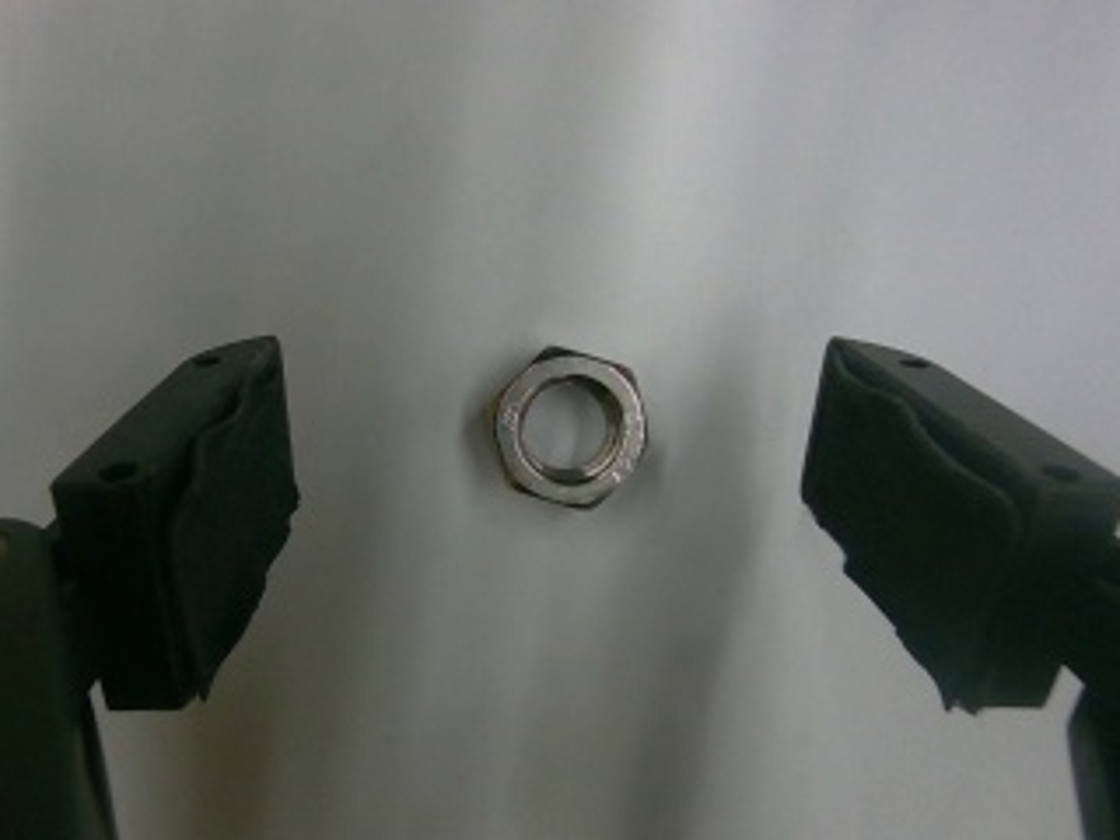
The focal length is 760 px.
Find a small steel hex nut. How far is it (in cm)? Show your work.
Pixel: (579, 484)
Opposite edges: (491, 406), (646, 450)
Span in pixels = √((646 − 491)² + (450 − 406)²) = 161 px
Actual span ≈ 2.3 cm
Depth = focal length × actual span ÷ span in pixels = 760 × 2.3 ÷ 161 = 10.9 cm
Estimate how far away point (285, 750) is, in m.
0.121
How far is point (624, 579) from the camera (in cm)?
12.1
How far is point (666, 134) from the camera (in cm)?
11.8
